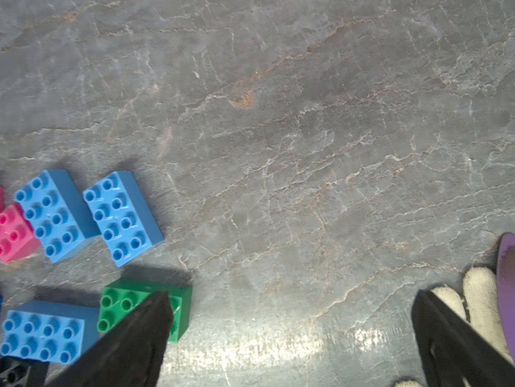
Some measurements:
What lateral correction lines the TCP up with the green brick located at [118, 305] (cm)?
Something like 13.3 centimeters left.
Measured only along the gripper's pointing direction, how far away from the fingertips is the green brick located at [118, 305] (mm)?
74 millimeters in the pointing direction.
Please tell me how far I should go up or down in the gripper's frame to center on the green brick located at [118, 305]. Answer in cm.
It's 10.2 centimeters down.
